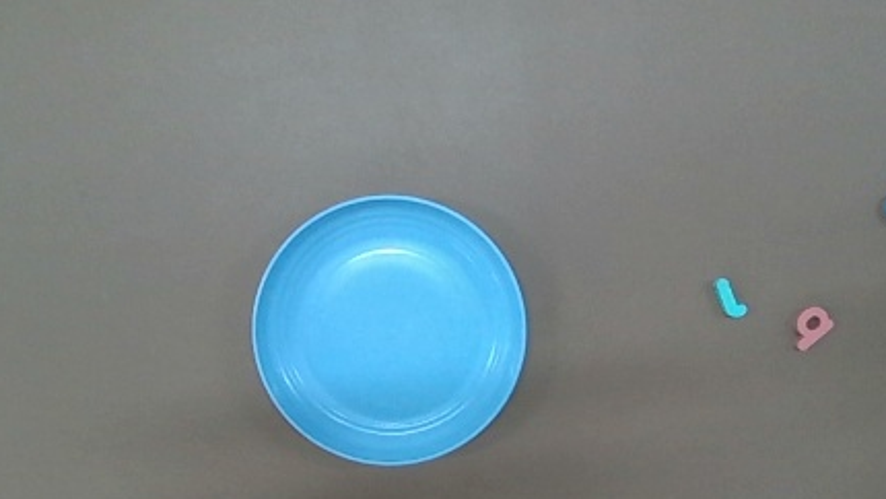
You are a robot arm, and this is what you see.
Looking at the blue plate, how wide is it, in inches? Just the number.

7.7

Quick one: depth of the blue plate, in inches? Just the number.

23.3

